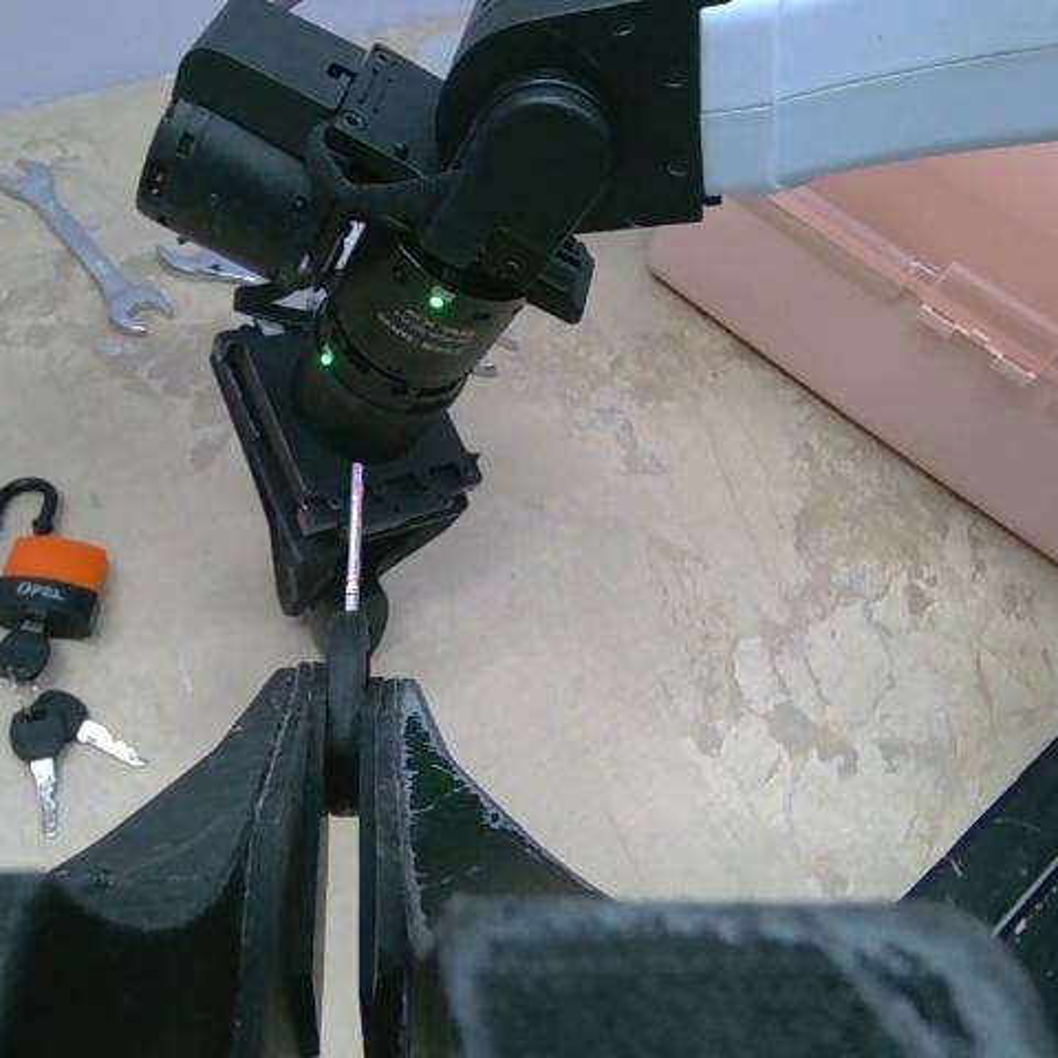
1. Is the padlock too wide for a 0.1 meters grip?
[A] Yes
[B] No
[B]
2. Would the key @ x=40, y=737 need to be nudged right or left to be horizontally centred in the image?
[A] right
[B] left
[A]
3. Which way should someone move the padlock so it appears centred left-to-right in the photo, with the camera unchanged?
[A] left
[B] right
[B]
